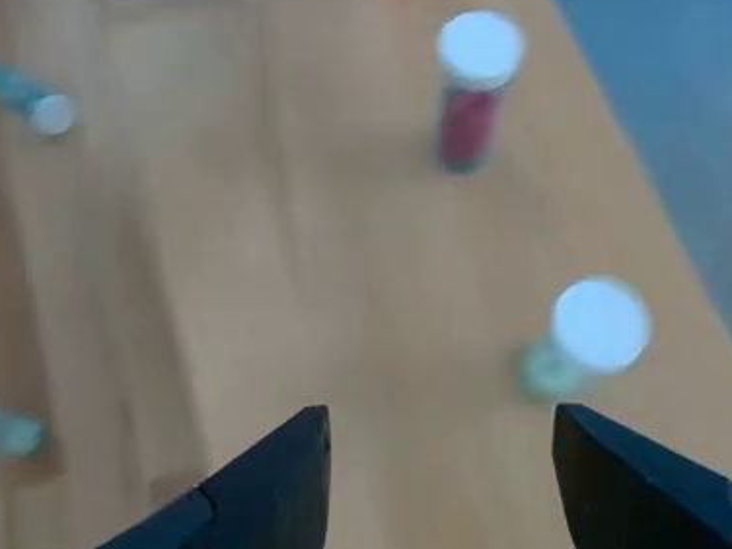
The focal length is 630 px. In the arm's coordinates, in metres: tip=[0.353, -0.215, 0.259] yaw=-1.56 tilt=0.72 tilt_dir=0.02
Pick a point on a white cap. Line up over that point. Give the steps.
White cap: pixel (481, 45)
Where the gripper would land: (427, 492)
Offset right in the image ≈ 0.016 m
Offset up in the image ≈ 0.134 m
Image right, in the arm's axes = (cos(yaw), sin(yaw)) = (cos(-1.56), sin(-1.56)) = (0.011, -1.000)
Image up, in the arm's axes = (-sin(yaw), cos(yaw)) = (1.000, 0.011)
Move = offset right × image right + offset up × image up = 0.016 × (0.011, -1.000) + 0.134 × (1.000, 0.011) = (0.134, -0.015) m
Target = tip + move = (0.353, -0.215) + (0.134, -0.015) = (0.487, -0.230) m
Distance to move = √(0.134² + (-0.015)²) = 0.135 m
Lined up before the move (within 0.02 m)? 0.135 ≥ 0.02, so no
